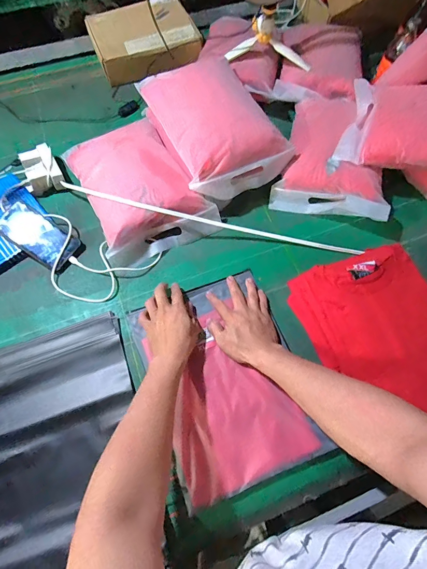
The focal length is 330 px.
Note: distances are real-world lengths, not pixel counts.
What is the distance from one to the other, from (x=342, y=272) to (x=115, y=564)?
48.7 centimetres

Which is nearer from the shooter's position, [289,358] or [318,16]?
[289,358]

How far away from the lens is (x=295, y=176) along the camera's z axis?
69.6 centimetres

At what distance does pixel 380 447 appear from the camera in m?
0.355

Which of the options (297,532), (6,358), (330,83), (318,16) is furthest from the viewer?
(318,16)

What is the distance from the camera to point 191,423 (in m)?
0.529

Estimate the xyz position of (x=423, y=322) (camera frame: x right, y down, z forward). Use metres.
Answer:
(0.349, 0.063, 0.543)

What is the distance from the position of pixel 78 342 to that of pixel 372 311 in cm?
51.7

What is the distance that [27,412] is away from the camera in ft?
1.808

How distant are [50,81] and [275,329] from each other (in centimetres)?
87.9

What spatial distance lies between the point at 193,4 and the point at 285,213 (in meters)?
1.028

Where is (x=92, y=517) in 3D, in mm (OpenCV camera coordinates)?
(-111, 213, 299)

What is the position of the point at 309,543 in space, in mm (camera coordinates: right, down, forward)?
(112, 304, 383)

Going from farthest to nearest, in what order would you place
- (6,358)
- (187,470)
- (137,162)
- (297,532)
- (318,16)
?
(318,16) > (137,162) > (6,358) > (187,470) > (297,532)

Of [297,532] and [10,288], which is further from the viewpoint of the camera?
[10,288]

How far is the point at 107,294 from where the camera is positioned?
2.077 ft

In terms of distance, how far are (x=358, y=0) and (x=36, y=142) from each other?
836 millimetres

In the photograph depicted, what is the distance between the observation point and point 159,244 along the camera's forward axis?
0.669 metres

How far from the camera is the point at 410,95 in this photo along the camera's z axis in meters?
0.668

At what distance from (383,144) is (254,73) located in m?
0.360

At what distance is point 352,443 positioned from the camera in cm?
38.9

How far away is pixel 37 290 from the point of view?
632 millimetres

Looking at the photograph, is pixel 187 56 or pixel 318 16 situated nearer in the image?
pixel 187 56
